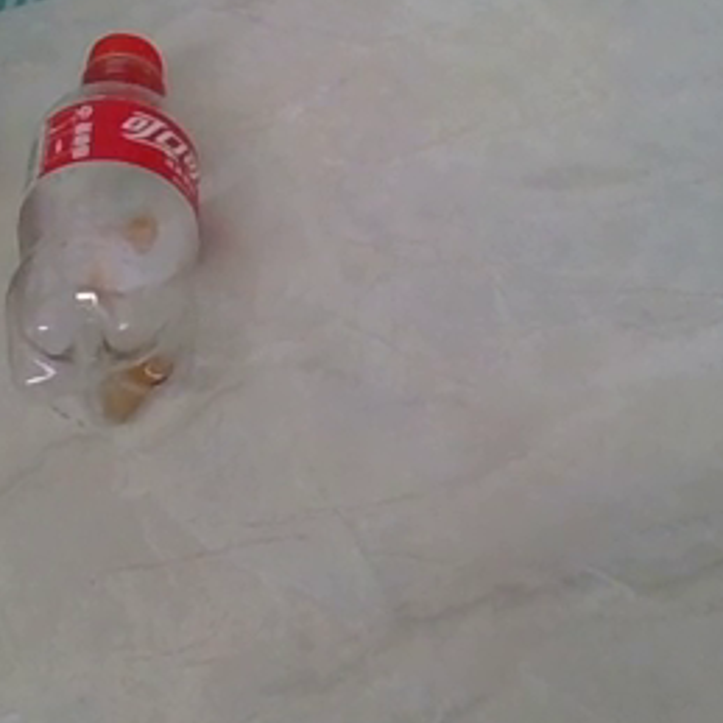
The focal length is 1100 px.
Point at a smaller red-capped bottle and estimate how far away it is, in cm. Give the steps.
Location: (107, 227)
Edges: (20, 214), (197, 240)
Size in the image = √((197 - 20)² + (240 - 214)²) = 179 px
True size ≈ 5.9 cm
Distance = focal length · true size / size in the image = 1100 · 5.9 / 179 = 36.3 cm
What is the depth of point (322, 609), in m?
0.319
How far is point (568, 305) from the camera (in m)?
0.343
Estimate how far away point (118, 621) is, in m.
0.340
